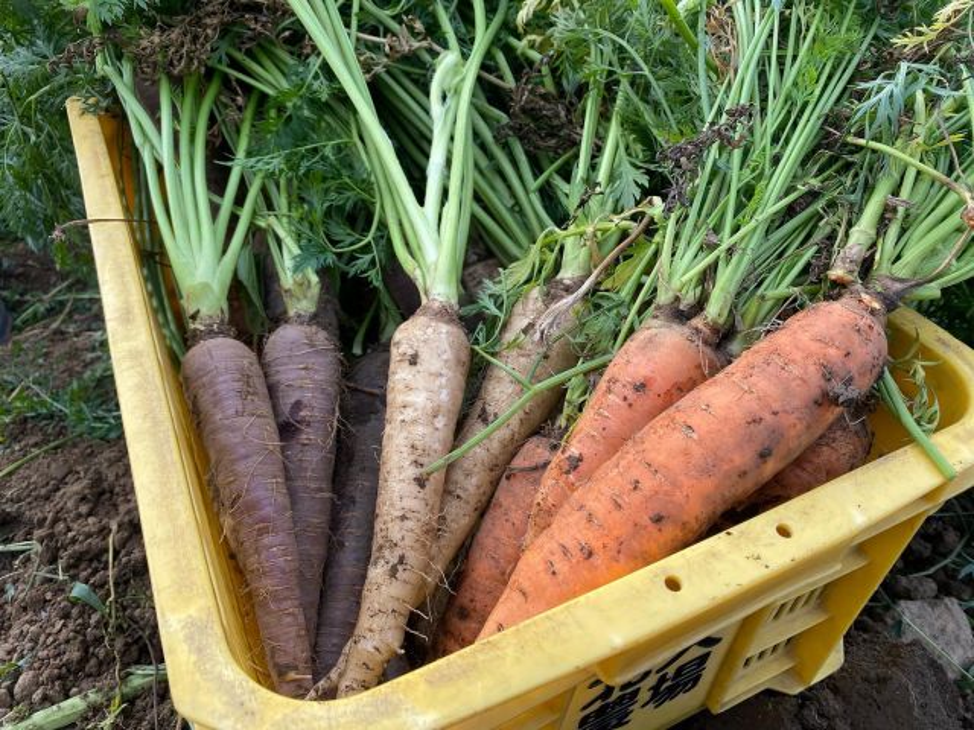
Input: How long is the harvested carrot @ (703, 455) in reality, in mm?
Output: 210 mm
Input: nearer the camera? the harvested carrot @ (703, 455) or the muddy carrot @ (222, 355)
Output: The harvested carrot
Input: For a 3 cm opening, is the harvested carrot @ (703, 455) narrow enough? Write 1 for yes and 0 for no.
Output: 0
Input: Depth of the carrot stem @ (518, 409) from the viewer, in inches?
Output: 21.7 in
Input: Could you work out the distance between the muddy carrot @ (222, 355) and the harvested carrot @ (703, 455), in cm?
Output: 22.8 cm
